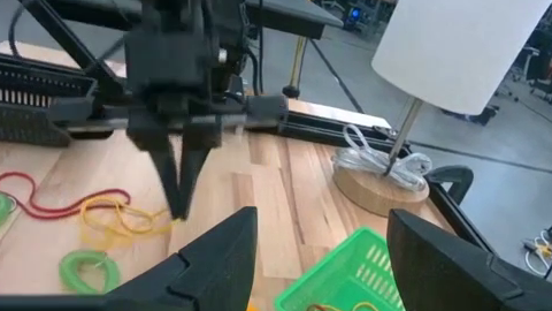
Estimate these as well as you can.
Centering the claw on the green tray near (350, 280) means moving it 4.5 cm right and 19.9 cm down.
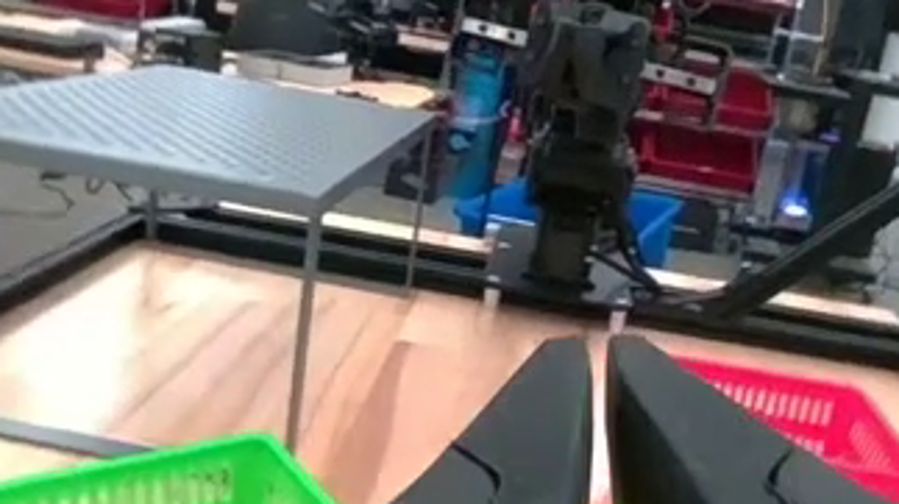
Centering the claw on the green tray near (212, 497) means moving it 13.9 cm left and 17.9 cm down.
